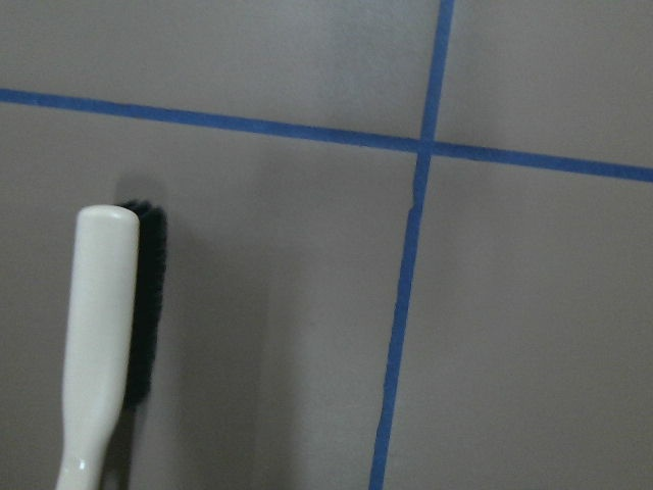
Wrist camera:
range to the spot at (99,227): 0.29 meters
camera depth of the spot at (200,289): 0.35 meters
camera-to-spot at (393,315) distance: 0.34 meters
the spot at (43,138) distance to camera: 0.35 meters
the spot at (143,421) depth value: 0.35 meters
the spot at (32,436) camera range: 0.35 meters
the spot at (310,116) depth estimate: 0.34 meters
